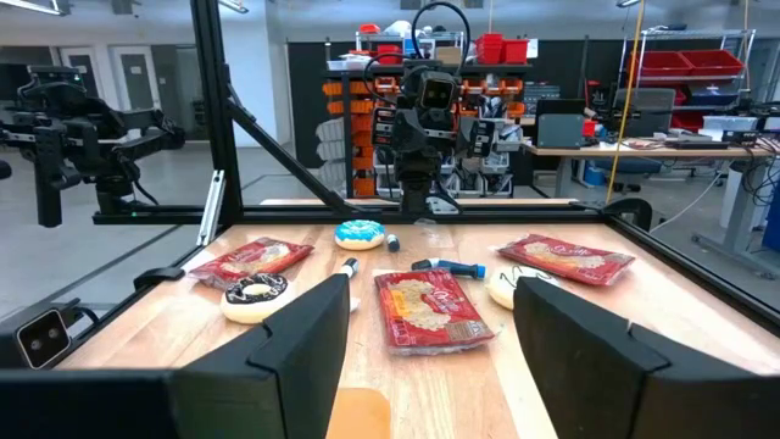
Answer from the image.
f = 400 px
Q1. If a visual-servo error is the pale donut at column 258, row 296's pixel position minus the red snack packet at column 434, row 324's, does the x part of that error point left or right?
A1. Left.

Q2. After a horizontal flip of the picture, would the pale donut sit further to the right or left than the red snack packet at column 434, row 324?
A2. Right.

